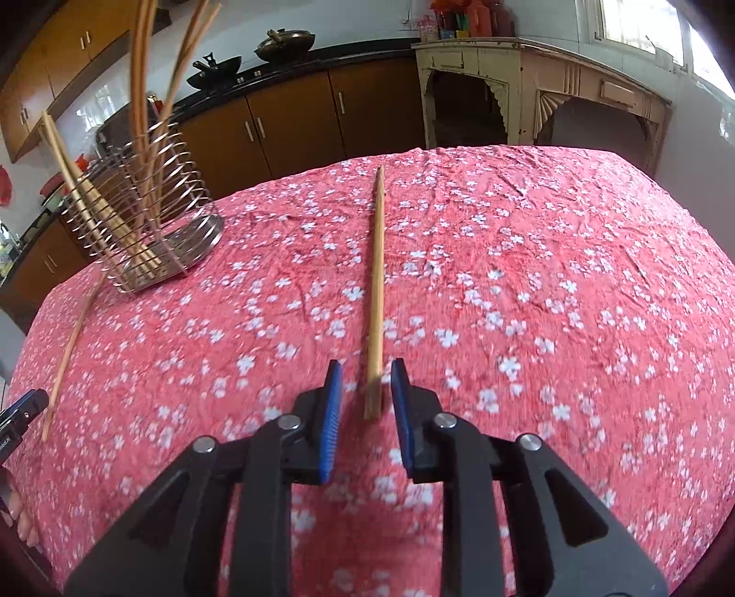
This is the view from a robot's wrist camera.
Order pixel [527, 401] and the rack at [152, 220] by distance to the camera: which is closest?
Pixel [527, 401]
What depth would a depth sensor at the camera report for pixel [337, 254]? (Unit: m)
0.196m
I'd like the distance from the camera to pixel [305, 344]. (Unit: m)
0.149m
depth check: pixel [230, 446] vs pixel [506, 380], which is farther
Pixel [506, 380]
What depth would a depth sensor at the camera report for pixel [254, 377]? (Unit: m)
0.140m
